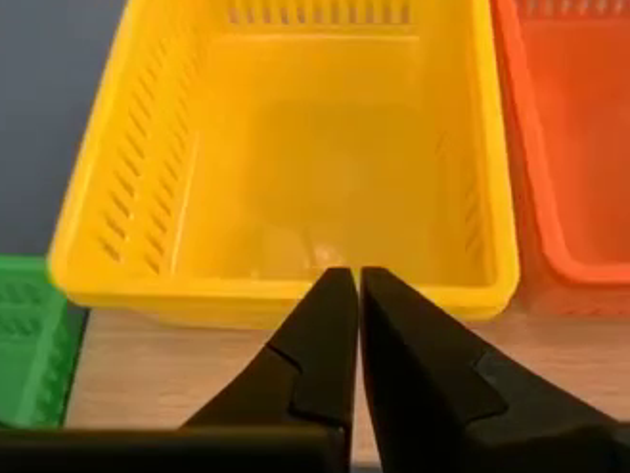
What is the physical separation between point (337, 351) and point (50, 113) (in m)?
0.281

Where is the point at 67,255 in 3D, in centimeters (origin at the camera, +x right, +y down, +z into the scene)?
(-6.0, 0.4, 15.0)

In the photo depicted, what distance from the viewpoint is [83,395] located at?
198mm

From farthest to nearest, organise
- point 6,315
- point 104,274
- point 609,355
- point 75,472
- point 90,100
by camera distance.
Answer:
1. point 90,100
2. point 6,315
3. point 609,355
4. point 104,274
5. point 75,472

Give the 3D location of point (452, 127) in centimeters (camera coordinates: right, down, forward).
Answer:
(4.5, -3.6, 20.3)

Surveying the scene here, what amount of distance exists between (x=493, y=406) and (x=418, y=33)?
20.8 centimetres

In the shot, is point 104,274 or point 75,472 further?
point 104,274

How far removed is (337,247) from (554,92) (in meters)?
0.106

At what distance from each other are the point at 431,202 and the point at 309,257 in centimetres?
4.8

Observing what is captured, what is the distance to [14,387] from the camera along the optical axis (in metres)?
0.243

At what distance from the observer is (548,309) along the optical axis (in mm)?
193

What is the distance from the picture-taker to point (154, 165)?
201 millimetres

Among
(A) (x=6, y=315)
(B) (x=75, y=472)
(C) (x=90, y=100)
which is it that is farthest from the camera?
(C) (x=90, y=100)

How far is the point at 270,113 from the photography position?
24.3 cm

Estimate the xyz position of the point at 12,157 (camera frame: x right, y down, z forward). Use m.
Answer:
(-0.146, -0.038, 0.298)

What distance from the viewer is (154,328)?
0.207 meters

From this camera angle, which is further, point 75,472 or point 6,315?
point 6,315

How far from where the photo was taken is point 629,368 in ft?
0.628

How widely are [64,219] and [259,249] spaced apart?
0.075 m

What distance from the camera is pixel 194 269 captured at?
0.699ft

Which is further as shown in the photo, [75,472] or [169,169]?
[169,169]

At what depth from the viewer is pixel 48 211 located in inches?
11.07
